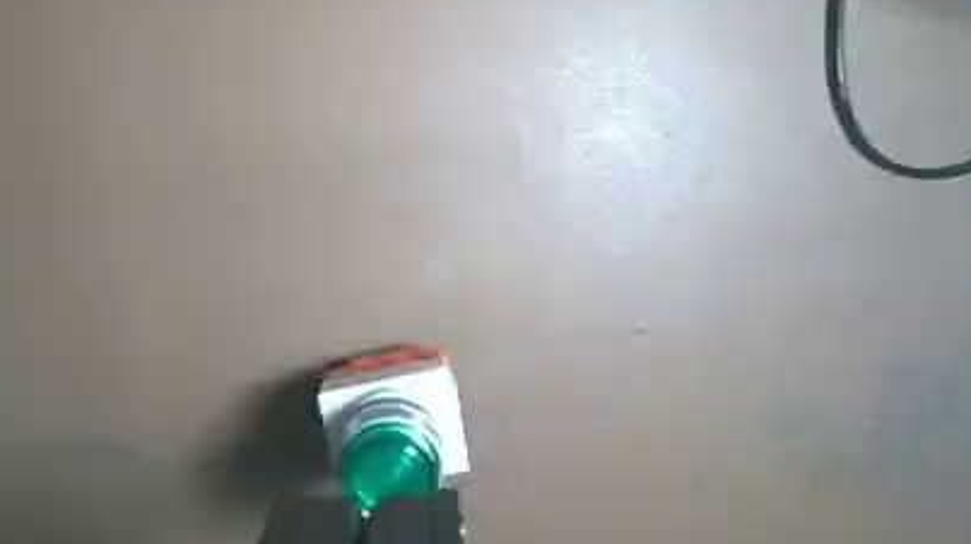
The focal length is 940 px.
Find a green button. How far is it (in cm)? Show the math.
Location: (389, 458)
Edge pixels: (339, 473), (433, 450)
Apparent size = √((433 - 339)² + (473 - 450)²) = 97 px
Real size ≈ 2.3 cm
Distance = focal length · real size / apparent size = 940 · 2.3 / 97 = 22.3 cm
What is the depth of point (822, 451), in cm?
30.5
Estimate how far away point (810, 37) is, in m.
0.285
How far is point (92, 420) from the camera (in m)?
0.300
